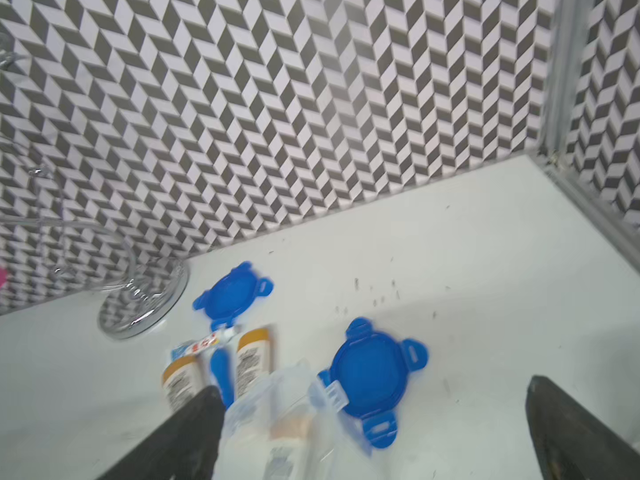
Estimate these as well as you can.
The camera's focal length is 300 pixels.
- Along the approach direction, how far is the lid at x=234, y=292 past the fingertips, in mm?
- Still 297 mm.
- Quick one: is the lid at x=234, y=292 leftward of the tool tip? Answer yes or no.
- yes
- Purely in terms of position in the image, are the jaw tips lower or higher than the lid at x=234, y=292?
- In the image, the jaw tips appear lower than the lid at x=234, y=292.
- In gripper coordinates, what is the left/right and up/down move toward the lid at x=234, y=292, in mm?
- It's 188 mm to the left and 191 mm down in the gripper's frame.
